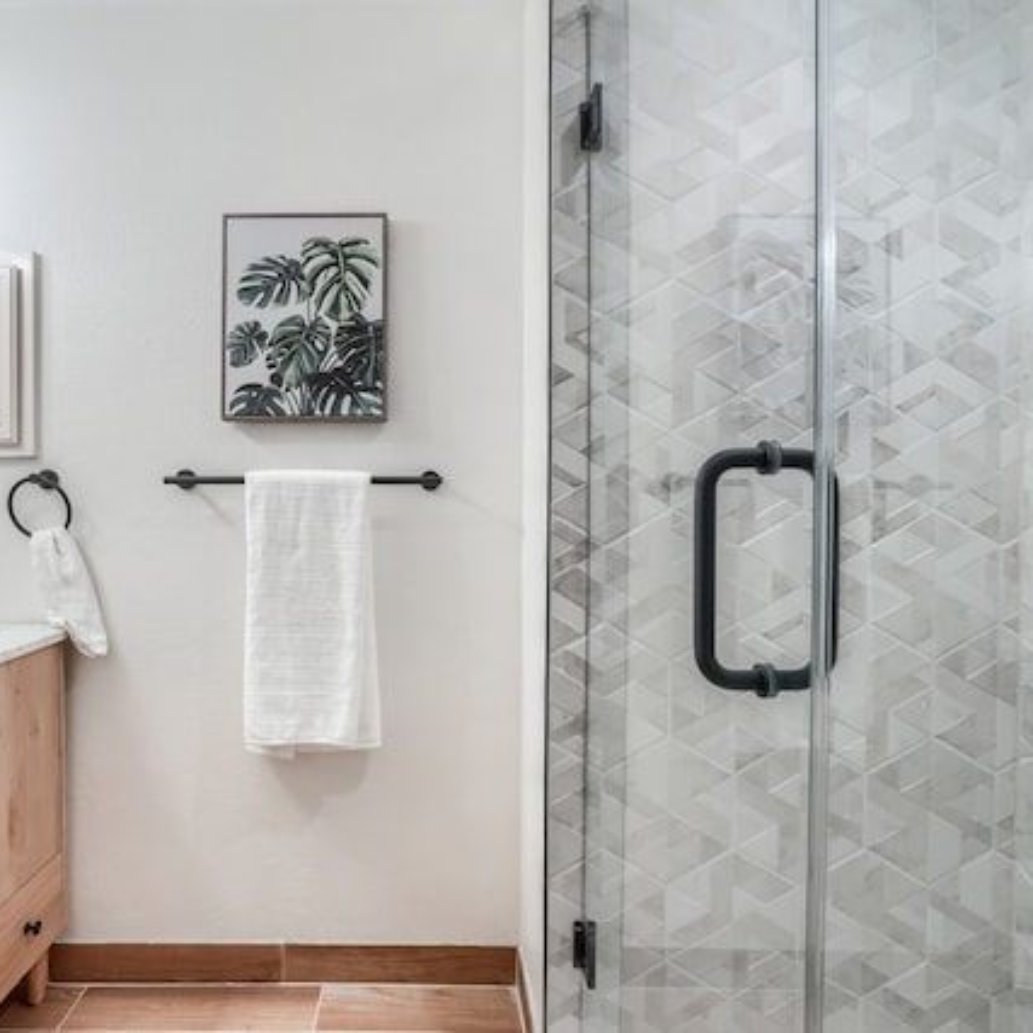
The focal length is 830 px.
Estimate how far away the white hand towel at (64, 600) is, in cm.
190.0
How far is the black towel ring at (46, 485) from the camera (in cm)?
192.8
